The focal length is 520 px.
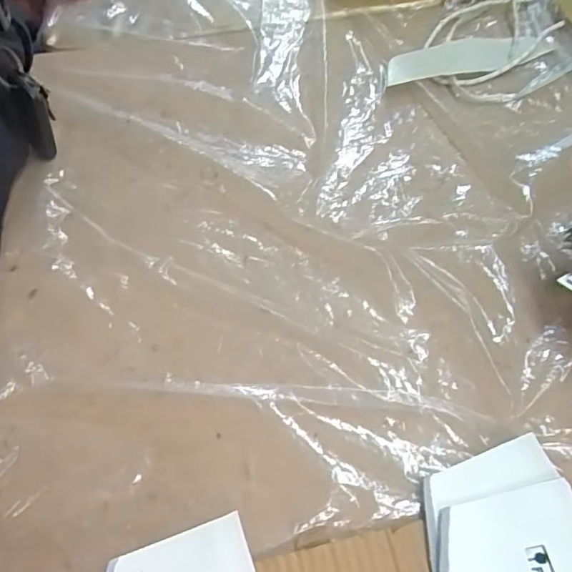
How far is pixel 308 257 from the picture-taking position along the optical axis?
389 mm

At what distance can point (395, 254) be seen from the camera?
37.9 centimetres

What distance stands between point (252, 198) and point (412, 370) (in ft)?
0.586

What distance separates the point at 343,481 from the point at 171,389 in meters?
0.119

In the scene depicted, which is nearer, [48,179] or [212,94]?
[48,179]

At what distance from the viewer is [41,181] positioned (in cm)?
42.5

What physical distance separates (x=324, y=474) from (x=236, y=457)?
5.4 cm

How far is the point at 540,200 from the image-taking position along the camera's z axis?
1.305 ft

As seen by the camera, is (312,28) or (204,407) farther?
(312,28)

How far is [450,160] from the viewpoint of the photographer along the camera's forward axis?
1.420ft

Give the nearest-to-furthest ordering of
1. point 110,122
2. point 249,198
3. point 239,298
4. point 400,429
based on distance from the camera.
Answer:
point 400,429, point 239,298, point 249,198, point 110,122

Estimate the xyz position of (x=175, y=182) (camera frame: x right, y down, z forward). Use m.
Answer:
(-0.091, -0.085, 0.429)

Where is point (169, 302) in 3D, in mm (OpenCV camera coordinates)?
(-83, 12, 371)

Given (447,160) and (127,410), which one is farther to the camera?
(447,160)

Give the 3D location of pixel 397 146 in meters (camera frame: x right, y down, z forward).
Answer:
(0.095, -0.119, 0.445)

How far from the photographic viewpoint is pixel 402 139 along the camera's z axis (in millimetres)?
450

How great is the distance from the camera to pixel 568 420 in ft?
1.035

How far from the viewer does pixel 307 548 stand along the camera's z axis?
28.2 centimetres

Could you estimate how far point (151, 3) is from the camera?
0.555 m

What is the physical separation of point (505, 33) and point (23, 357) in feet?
1.699

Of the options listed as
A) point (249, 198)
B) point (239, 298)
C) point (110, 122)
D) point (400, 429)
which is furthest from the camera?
point (110, 122)

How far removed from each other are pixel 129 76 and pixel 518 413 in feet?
1.447
